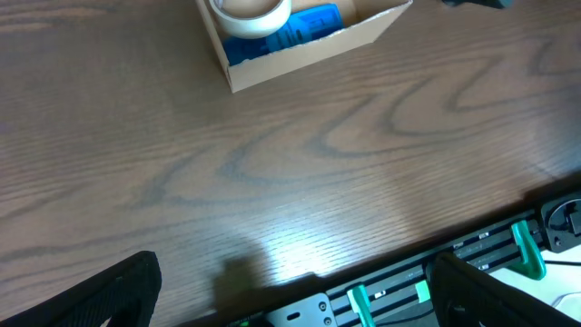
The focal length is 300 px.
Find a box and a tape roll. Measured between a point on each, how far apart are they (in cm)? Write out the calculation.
Box: pixel (251, 69), depth: about 28.3 cm
Tape roll: pixel (257, 27), depth: about 31.1 cm
Gap across the image: about 5.3 cm
Depth gap = 31.1 - 28.3 = 2.8 cm
Straight-line distance = sqrt(gap across the image^2 + depth gap^2) = sqrt(5.3^2 + 2.8^2) = 6.0 cm
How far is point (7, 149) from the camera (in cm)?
32.1
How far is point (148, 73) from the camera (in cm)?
34.2
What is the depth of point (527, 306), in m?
0.060
